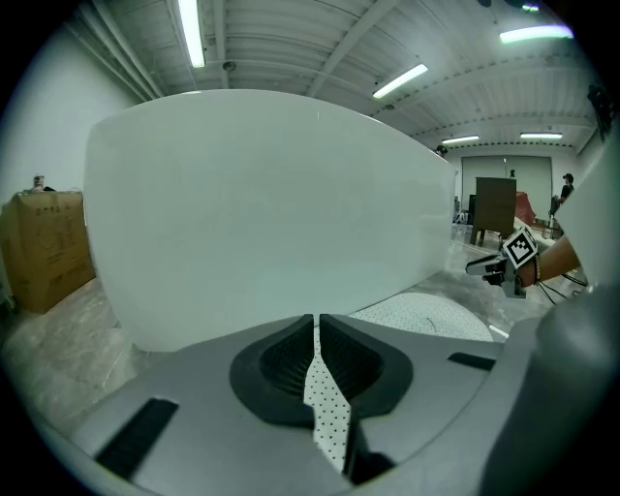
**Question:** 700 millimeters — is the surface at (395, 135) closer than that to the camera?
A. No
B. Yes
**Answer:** B.

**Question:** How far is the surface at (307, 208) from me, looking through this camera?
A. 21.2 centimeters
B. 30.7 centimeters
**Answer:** B.

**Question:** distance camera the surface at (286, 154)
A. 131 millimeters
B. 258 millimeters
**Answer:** B.

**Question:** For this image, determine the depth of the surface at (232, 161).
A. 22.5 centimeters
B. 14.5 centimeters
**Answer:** A.

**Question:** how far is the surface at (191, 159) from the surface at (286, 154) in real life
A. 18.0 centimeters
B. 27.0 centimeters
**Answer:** A.

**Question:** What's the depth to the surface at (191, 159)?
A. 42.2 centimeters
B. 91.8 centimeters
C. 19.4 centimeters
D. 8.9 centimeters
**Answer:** C.

